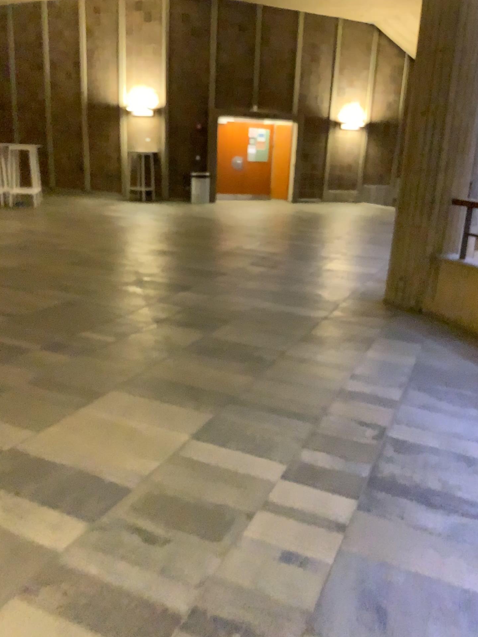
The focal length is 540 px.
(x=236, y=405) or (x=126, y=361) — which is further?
(x=126, y=361)

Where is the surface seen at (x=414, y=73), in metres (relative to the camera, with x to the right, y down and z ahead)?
(1.37, -1.91, 4.17)

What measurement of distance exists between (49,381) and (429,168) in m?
3.20

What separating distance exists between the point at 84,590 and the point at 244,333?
232 cm

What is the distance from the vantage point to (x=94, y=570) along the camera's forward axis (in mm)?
1568

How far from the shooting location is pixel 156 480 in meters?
2.01

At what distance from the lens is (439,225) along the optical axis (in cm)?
423

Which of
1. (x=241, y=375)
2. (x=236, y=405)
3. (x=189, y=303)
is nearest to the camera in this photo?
(x=236, y=405)

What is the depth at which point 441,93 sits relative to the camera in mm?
4003

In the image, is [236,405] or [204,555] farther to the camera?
[236,405]

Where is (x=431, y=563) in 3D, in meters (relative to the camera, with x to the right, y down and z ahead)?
(0.59, 0.75, 1.66)

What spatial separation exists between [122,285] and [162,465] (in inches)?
114

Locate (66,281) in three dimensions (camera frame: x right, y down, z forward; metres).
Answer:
(-1.57, -0.34, 4.88)

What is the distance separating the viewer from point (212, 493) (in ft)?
6.39

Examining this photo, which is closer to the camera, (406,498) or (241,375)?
(406,498)

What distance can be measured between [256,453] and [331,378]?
92 cm

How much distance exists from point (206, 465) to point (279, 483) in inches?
11.7

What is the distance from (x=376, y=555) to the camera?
1.69 meters

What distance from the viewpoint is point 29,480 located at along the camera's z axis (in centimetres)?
198

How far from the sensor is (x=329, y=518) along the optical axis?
183 centimetres

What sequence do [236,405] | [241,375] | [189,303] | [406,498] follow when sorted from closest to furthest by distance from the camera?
[406,498]
[236,405]
[241,375]
[189,303]

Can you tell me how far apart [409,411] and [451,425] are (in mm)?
209

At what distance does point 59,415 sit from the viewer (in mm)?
2482
